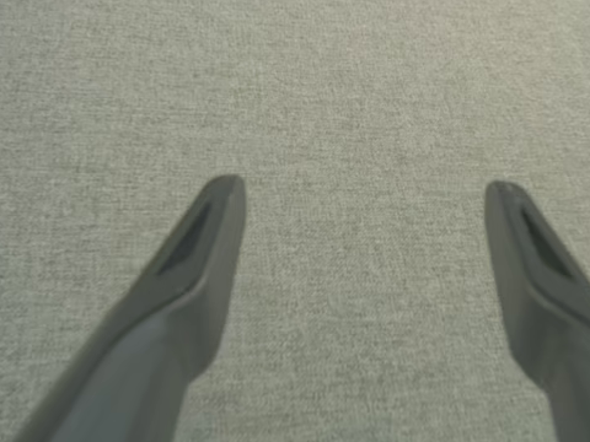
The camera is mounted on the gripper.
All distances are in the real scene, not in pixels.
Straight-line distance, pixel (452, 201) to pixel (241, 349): 9.1 cm.
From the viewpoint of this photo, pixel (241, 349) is 16.8 cm away.
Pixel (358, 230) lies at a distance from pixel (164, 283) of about 11.9 cm.
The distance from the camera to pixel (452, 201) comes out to 20.9 cm.
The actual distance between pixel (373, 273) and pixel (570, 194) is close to 9.0 cm.
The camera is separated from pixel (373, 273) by 18.8 cm.
